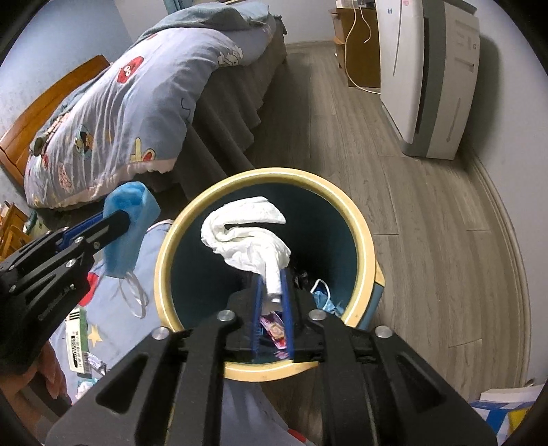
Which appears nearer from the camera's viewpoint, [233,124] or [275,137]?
[233,124]

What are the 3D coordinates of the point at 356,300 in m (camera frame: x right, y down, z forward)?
(0.076, 0.067, 0.168)

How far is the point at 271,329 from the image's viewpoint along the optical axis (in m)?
0.33

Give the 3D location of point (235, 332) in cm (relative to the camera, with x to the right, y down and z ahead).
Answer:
(-1.3, 4.0, 7.1)

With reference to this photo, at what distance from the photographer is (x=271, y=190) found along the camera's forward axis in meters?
0.29

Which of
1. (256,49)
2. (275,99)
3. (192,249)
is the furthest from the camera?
(275,99)

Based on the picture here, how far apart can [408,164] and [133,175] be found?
76.2 cm

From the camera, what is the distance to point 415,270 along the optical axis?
0.40 meters

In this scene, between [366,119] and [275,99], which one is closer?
[366,119]

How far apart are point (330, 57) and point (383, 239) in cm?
182.6

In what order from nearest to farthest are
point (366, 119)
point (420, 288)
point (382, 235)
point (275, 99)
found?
point (420, 288)
point (382, 235)
point (366, 119)
point (275, 99)

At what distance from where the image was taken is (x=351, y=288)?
224 mm

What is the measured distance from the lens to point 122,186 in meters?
0.14

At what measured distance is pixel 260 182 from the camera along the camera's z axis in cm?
28.8

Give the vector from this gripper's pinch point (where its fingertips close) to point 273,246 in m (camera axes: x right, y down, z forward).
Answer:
(0.001, -0.023, 0.002)

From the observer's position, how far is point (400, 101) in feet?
1.72

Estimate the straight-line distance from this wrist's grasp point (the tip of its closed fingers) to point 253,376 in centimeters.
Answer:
10.0

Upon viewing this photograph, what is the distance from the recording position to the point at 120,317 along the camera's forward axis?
0.793 feet

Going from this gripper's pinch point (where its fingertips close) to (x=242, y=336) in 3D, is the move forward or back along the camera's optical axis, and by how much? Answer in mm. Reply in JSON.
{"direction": "back", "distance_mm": 60}

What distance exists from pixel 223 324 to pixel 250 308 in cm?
1.6

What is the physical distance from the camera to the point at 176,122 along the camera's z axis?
259 millimetres

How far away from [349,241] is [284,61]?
199.7cm

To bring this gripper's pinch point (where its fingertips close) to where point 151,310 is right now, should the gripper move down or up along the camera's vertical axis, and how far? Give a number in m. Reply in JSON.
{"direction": "down", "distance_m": 0.080}

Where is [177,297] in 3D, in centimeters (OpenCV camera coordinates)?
(-11.7, 9.2, 23.6)

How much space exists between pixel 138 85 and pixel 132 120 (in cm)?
6.4

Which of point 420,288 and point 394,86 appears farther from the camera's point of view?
point 394,86
